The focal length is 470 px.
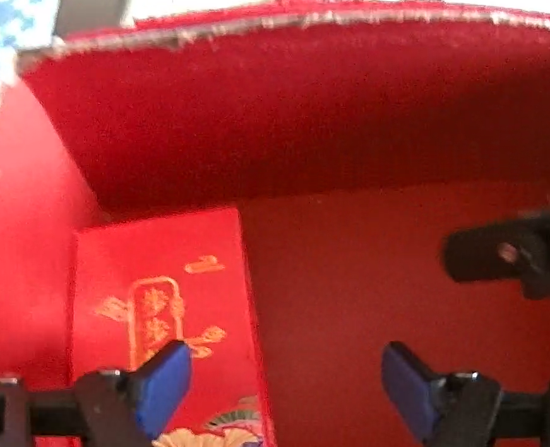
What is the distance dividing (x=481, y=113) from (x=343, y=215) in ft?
0.270

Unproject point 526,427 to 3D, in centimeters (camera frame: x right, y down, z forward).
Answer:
(5.3, 4.3, 8.1)

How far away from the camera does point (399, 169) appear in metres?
0.222

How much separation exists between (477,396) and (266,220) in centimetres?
15.3

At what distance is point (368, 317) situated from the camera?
0.204m

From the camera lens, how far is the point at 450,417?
78mm

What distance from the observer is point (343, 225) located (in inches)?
8.87

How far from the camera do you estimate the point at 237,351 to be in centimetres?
15.6

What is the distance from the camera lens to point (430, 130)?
19.9 centimetres

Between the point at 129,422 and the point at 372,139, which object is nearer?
the point at 129,422

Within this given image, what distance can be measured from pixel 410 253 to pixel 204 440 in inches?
5.12

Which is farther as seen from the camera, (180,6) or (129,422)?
(180,6)

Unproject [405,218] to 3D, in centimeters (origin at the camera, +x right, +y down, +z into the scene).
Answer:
(6.4, -0.3, 22.7)

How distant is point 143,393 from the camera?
3.99 inches

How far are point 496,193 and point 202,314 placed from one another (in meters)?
0.169

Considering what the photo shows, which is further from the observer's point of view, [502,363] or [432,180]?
[432,180]

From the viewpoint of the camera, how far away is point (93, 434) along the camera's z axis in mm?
71

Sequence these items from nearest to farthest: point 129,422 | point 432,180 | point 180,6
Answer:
1. point 129,422
2. point 432,180
3. point 180,6

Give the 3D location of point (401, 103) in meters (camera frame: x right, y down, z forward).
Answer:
(0.051, -0.049, 0.181)

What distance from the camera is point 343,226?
0.739 feet

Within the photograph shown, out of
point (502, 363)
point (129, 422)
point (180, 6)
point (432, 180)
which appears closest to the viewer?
point (129, 422)

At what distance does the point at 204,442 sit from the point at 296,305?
0.083m

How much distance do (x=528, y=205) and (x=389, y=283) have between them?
0.095 metres
